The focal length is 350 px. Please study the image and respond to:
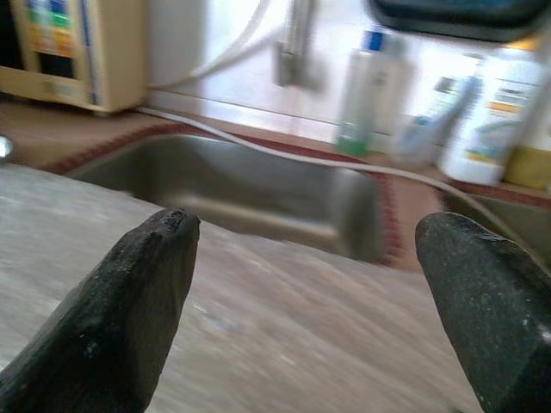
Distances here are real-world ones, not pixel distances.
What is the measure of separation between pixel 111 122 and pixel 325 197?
396 mm

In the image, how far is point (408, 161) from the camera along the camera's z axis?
0.582 meters

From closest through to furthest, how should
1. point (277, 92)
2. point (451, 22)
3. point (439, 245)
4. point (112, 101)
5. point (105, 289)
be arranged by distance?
point (105, 289)
point (439, 245)
point (451, 22)
point (112, 101)
point (277, 92)

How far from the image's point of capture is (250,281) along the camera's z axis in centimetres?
24.4

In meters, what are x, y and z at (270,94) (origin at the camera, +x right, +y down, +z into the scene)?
(-0.005, -0.207, 0.660)

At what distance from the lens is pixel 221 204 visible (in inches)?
26.38

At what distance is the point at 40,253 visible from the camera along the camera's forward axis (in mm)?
246

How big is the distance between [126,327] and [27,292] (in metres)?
0.205

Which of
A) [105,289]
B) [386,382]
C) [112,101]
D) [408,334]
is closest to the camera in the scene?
[105,289]

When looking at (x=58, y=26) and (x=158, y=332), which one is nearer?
(x=158, y=332)

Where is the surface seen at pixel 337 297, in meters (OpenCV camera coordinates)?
(0.045, 0.068, 0.243)

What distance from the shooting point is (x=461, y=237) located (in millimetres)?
82

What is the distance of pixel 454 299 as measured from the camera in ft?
0.265

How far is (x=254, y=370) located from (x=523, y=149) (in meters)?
0.613

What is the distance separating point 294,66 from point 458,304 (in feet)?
1.945

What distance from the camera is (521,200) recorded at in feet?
1.822

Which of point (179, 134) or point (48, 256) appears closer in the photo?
point (48, 256)

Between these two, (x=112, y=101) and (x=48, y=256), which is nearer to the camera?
(x=48, y=256)

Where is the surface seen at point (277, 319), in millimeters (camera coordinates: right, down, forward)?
(3, 74, 216)

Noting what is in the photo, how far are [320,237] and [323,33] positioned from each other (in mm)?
361

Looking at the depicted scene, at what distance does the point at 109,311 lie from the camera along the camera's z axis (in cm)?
5.9

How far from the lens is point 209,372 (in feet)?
0.603

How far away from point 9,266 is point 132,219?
0.297ft
